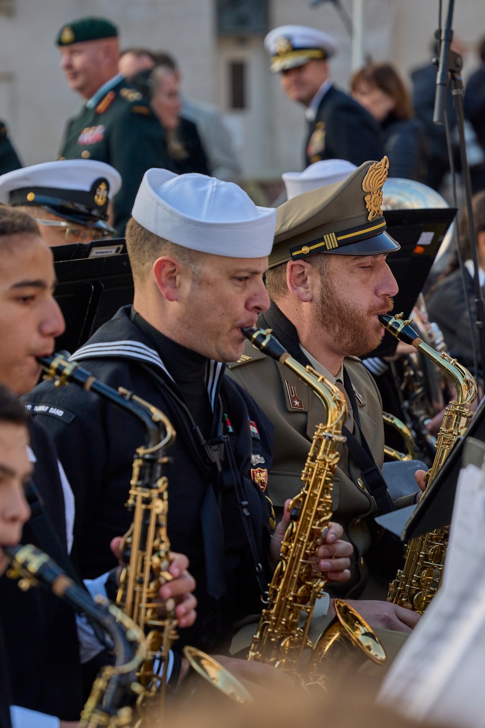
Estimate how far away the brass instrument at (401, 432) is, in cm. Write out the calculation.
Edge pixels: (396, 417), (398, 460)
Real span ~ 18.9 cm
Apparent span = sqrt((398 - 396)**2 + (460 - 417)**2) = 43 px
Focal length ~ 1860 px
Distance = focal length * real span / apparent span = 1860 * 18.9 / 43 = 817.5 cm
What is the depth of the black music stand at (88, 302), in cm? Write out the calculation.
Edge pixels: (71, 244), (71, 353)
Real span ~ 34.8 cm
Apparent span = 353 - 244 = 109 px
Distance = focal length * real span / apparent span = 1860 * 34.8 / 109 = 593.8 cm
